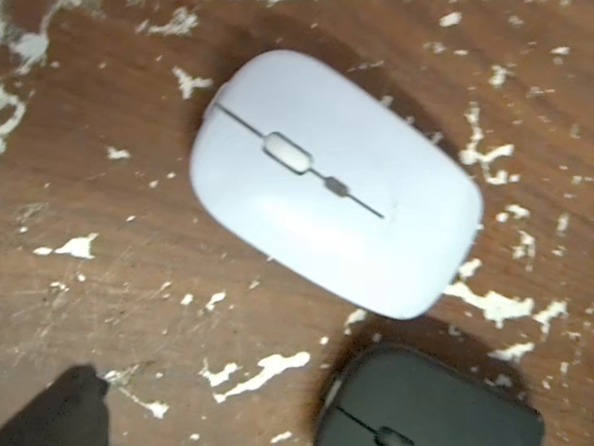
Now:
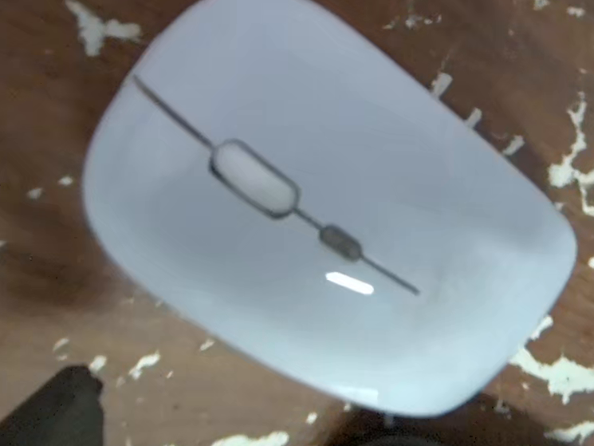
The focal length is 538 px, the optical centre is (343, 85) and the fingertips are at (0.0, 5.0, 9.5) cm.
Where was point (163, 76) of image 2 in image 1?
[233, 101]
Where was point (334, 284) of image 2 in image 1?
[334, 212]
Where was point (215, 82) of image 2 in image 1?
[262, 102]
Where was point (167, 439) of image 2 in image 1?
[230, 357]
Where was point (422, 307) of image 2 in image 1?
[387, 226]
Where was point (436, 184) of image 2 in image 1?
[388, 155]
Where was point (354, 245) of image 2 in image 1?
[344, 187]
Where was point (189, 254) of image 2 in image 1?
[253, 200]
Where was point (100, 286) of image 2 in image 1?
[189, 245]
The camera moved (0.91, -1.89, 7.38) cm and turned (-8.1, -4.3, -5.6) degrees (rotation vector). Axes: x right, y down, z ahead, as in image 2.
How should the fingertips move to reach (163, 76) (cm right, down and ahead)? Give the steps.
In image 1: (233, 101)
Lens distortion: small
Corrected for the turn = (233, 101) rotated by (8.1, 4.3, 5.6) degrees = (277, 16)
Disparity in x = 277 − 163 = 114 px
Pixels from centre = 277 − 343 = -66 px
Depth = (focal length × move right − pixels from centre × move ahead) / disparity = (538 × 0.91 − (-66) × 7.38) / 114 = (489.58 − (-487.08)) / 114 = 976.66 / 114 = 8.6 cm
Right of the camera = (x − centre x) × depth / focal length = (163 − 343) × 8.6 / 538 = -2.9 cm
Down from the camera = (y − centre y) × depth / focal length = (76 − 85) × 8.6 / 538 = -0.1 cm
Offset = (right, down, depth) − fingertips = (-2.9, -0.1, 8.6) − (0.0, 5.0, 9.5) = (-2.9, -5.1, -0.9) cm
Is that point where the fingertips would close? no
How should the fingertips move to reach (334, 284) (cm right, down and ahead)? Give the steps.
In image 1: (334, 212)
Lens distortion: small
Corrected for the turn = (334, 212) rotated by (8.1, 4.3, 5.6) degrees = (366, 134)
Disparity in y = 134 − 284 = -150 px
Pixels from centre = 134 − 85 = 49 px
Depth = (focal length × move down − pixels from centre × move ahead) / disparity = (538 × (-1.89) − 49 × 7.38) / (-150) = (-1016.82 − 361.62) / (-150) = -1378.44 / (-150) = 9.2 cm
Right of the camera ≈ -0.2 cm
Down from the camera ≈ 3.2 cm
Offset = (right, down, depth) − fingertips = (-0.2, 3.2, 9.2) − (0.0, 5.0, 9.5) = (-0.2, -1.8, -0.3) cm
Is that point where the fingertips would close? no
